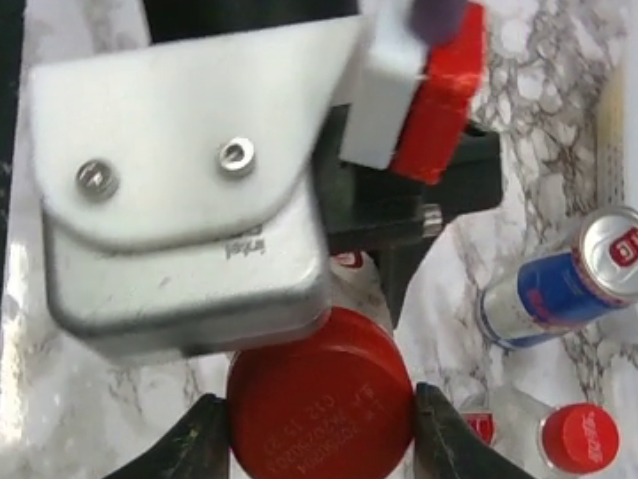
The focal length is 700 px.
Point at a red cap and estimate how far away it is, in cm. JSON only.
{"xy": [582, 433], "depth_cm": 29.5}
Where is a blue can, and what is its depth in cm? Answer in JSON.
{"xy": [614, 263], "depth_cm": 35.1}
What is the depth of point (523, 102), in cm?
52.6
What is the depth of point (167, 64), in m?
0.104
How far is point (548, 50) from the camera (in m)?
0.544
